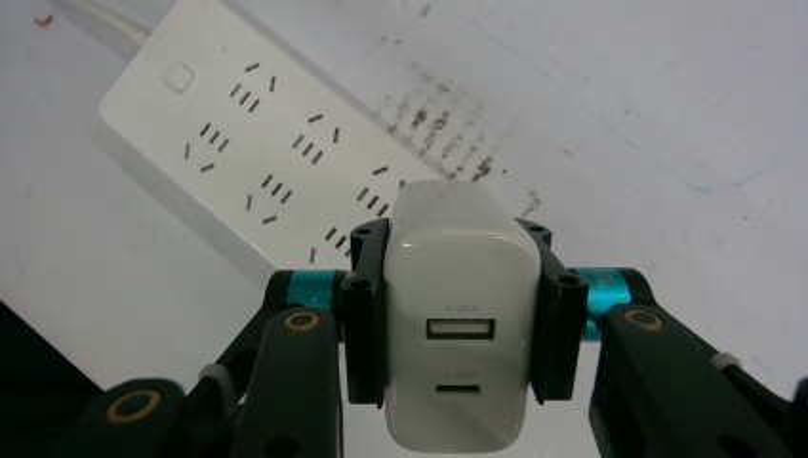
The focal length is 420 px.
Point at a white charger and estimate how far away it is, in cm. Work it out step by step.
Location: (462, 260)
Opposite edges: (387, 316), (532, 316)
Apparent size = 532 - 387 = 145 px
Actual size ≈ 2.8 cm
Distance = focal length * actual size / apparent size = 420 * 2.8 / 145 = 8.1 cm
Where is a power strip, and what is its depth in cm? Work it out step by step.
Location: (218, 105)
Opposite edges: (209, 208), (315, 78)
Apparent size = sqrt((315 - 209)^2 + (208 - 78)^2) = 168 px
Actual size ≈ 8.5 cm
Distance = focal length * actual size / apparent size = 420 * 8.5 / 168 = 21.2 cm
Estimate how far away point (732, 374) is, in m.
0.064
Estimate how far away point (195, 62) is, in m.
0.210
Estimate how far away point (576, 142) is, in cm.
22.6
